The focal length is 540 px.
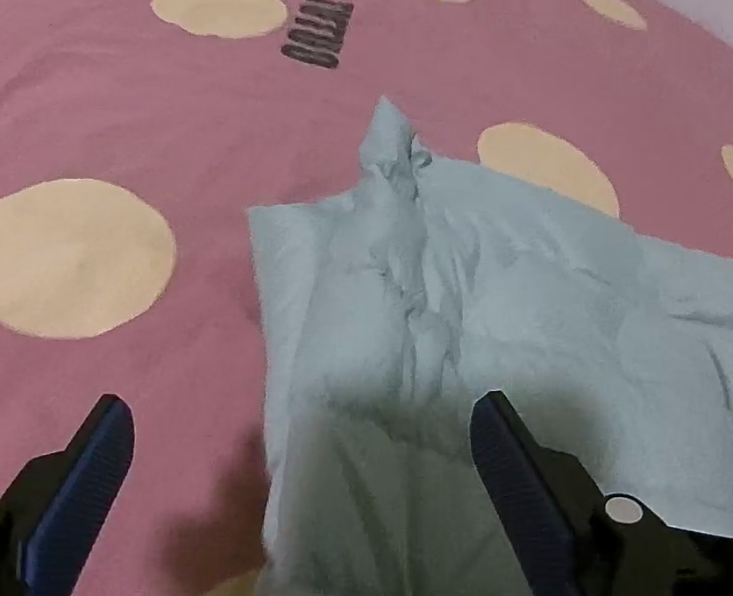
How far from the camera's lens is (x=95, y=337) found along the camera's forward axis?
0.681 ft

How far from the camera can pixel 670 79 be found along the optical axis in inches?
19.78

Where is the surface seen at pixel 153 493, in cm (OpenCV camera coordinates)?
(-7.6, 7.3, 17.8)

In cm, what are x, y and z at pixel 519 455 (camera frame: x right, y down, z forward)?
(2.8, 2.8, 9.2)

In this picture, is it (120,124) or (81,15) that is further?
(81,15)

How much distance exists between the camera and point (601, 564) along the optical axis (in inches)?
2.71

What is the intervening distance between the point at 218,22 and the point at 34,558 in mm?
391

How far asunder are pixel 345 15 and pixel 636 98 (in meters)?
0.288

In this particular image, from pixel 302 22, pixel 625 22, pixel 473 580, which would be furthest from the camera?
pixel 625 22

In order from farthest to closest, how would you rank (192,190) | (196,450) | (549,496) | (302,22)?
(302,22), (192,190), (196,450), (549,496)

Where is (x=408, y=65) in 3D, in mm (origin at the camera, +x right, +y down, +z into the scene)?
(35, -175, 382)

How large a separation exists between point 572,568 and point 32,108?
0.343 meters

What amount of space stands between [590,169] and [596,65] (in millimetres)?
181

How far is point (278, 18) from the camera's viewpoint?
378mm

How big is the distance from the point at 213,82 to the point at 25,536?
31.2 centimetres

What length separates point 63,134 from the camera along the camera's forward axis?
0.863 feet

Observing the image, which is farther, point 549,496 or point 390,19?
point 390,19

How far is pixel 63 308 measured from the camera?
0.210 metres

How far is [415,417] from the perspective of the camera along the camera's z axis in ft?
0.613

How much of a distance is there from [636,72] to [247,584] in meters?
0.564

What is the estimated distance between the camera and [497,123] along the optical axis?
1.218 feet

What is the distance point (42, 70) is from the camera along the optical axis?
288 mm

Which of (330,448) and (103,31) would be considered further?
(103,31)
